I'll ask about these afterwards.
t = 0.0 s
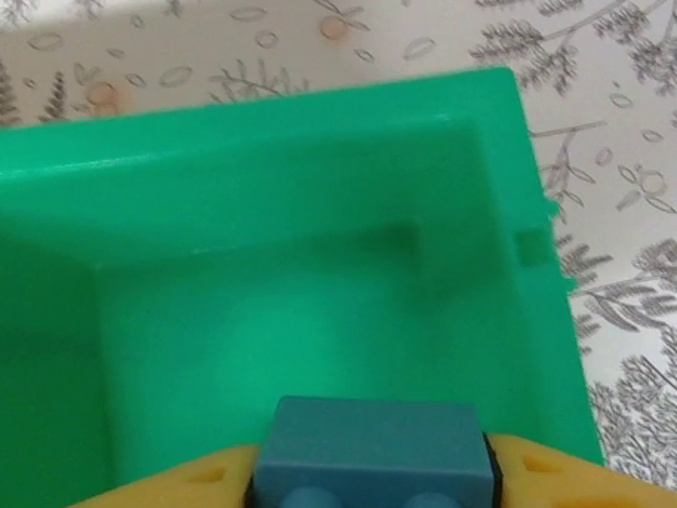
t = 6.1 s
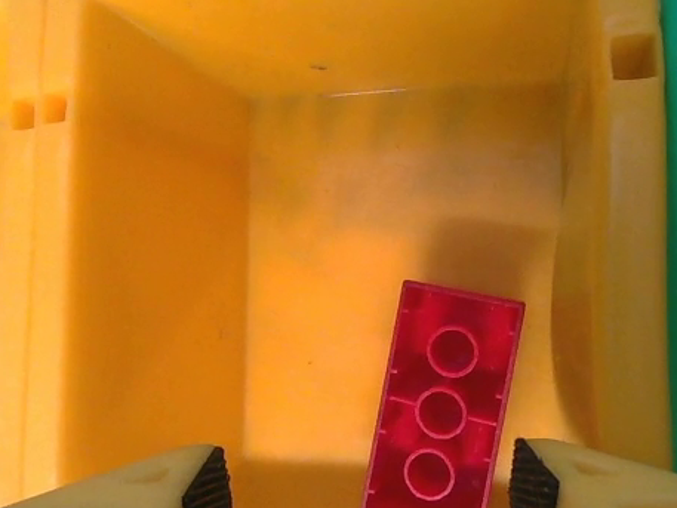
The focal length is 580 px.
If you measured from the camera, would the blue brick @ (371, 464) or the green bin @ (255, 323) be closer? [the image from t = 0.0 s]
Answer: the blue brick
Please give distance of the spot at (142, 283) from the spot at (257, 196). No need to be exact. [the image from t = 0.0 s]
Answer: 6 centimeters
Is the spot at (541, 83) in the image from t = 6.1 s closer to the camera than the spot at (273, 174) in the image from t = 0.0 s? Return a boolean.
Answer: false
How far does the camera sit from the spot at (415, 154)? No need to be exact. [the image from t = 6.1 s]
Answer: 17 centimeters
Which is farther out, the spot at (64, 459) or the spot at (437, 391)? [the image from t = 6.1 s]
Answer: the spot at (437, 391)
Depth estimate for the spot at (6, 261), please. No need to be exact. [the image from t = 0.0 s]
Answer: 13 centimeters
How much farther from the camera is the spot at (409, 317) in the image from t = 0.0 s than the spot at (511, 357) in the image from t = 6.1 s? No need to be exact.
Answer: 3 centimeters
